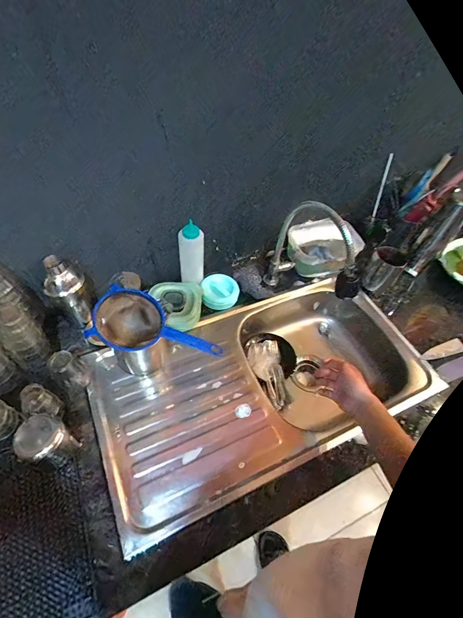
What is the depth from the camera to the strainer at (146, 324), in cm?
66.9
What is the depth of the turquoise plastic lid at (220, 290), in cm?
86.0
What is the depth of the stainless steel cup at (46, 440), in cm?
56.8
